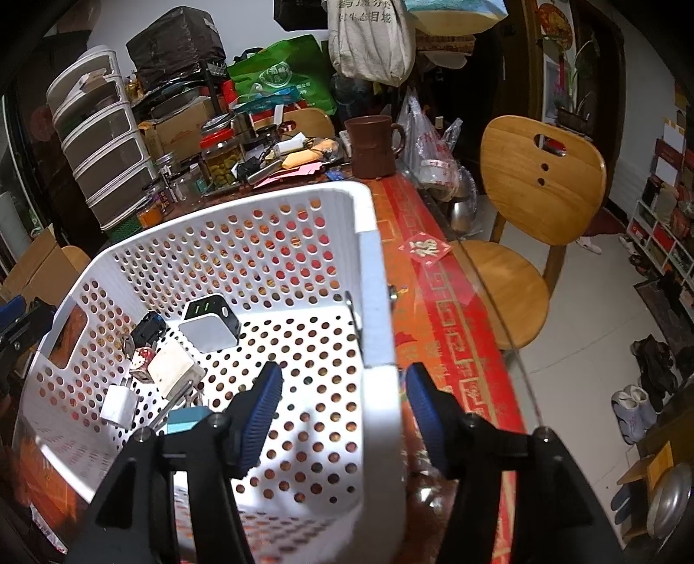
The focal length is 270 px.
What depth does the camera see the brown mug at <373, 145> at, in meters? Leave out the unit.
0.423
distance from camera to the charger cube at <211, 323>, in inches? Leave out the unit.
8.1
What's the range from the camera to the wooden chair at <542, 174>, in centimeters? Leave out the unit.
54.2
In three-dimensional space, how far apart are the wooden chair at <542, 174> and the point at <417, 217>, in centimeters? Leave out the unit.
55.9
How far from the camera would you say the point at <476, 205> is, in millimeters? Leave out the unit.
801
